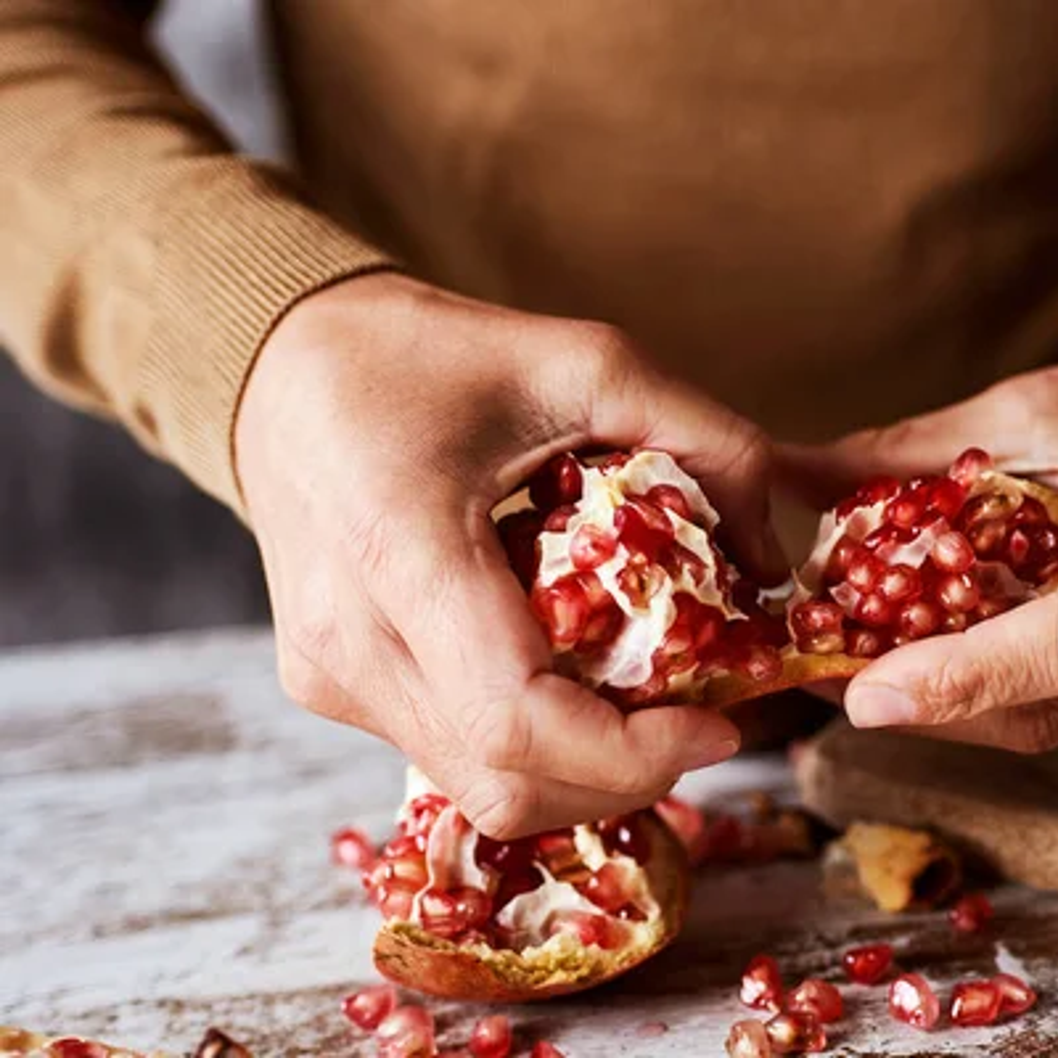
Q: How much distance separates the camera from the pomegranate peel piece near (546, 958)?
A: 81.5 centimetres B: 118.0 centimetres C: 56.3 centimetres
A: C
Q: Determine the distance from the ribbed cuff near (228, 305) to the pomegranate near (837, 609).
A: 21.4 centimetres B: 15.2 centimetres
A: B
Q: In this image, which is closer: the surface at (252, 874) or the surface at (670, 654)?
A: the surface at (252, 874) B: the surface at (670, 654)
A: B
Q: Tell which is farther away: the surface at (493, 736) or the surface at (464, 268).
A: the surface at (464, 268) B: the surface at (493, 736)
A: A
Q: How far is the pomegranate near (837, 609) from where the picture was taken?
A: 119.5 centimetres B: 27.1 centimetres C: 56.9 centimetres
A: C
